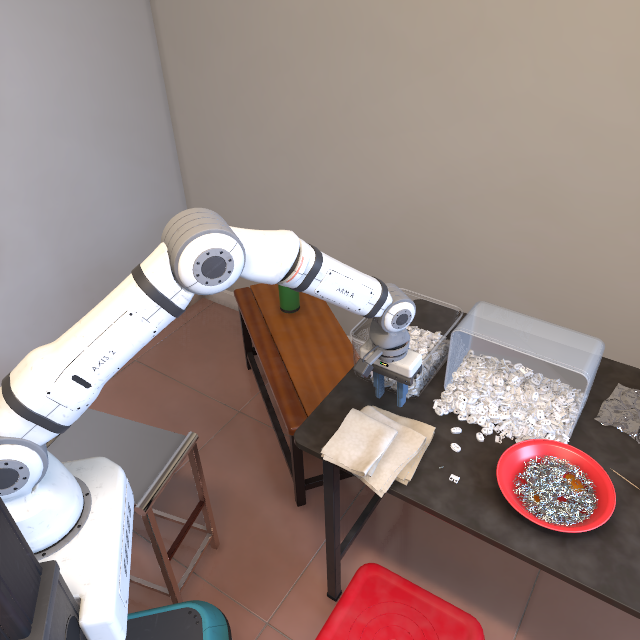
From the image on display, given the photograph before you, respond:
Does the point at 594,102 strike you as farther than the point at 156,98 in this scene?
No

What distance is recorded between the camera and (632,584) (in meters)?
0.969

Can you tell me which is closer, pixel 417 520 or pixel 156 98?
pixel 417 520

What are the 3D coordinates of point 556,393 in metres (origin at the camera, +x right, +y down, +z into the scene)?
(0.523, 0.163, 1.274)

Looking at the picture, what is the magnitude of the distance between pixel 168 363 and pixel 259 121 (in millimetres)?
1110

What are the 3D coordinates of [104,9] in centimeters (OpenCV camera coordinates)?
(-76.1, -109.7, 203.6)

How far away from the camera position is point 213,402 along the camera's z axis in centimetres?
236.0

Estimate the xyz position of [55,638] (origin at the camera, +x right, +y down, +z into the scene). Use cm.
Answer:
(-32.2, 38.8, 70.3)

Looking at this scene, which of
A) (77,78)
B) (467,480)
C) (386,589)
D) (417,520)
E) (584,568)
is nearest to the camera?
(584,568)

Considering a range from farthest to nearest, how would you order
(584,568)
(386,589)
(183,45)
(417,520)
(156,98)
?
(156,98)
(183,45)
(417,520)
(386,589)
(584,568)

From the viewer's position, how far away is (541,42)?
1.525 meters

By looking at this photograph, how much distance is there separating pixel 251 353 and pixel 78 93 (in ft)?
3.852

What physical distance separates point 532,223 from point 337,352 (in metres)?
0.750

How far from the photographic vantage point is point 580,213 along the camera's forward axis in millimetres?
1700

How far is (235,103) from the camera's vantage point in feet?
7.236

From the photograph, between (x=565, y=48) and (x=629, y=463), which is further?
(x=565, y=48)

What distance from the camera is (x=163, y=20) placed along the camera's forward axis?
2.190 meters

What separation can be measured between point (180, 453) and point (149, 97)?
5.004 feet

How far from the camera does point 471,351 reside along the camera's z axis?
1.400 metres

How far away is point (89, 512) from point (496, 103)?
1487mm

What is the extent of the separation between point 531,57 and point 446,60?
24.4 cm

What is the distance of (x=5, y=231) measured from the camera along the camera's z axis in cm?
198.4

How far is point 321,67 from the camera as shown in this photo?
1.922 m
